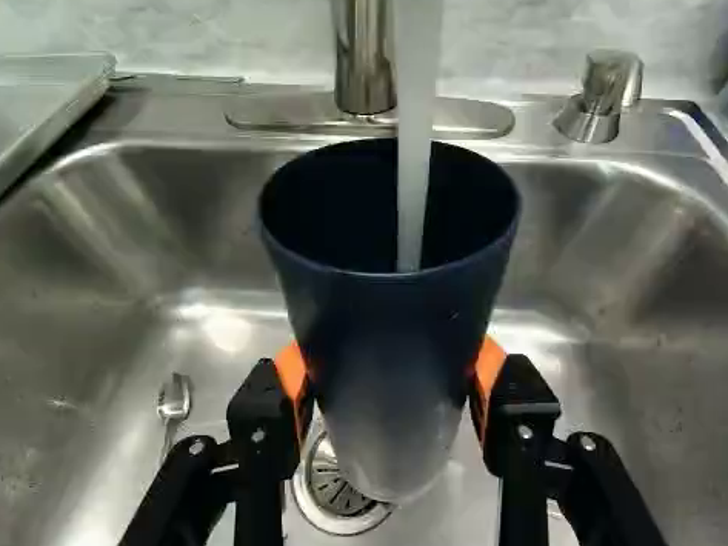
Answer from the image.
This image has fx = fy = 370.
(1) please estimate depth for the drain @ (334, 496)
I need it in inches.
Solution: The depth is 13.5 in.
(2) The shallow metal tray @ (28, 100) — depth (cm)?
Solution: It's about 38.3 cm away.
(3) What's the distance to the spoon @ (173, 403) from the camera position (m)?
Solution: That's 0.388 m.
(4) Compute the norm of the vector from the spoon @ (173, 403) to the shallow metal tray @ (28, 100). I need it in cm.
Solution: roughly 34.2 cm
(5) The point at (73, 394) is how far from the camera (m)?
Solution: Close to 0.346 m.
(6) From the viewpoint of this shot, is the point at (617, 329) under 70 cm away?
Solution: yes
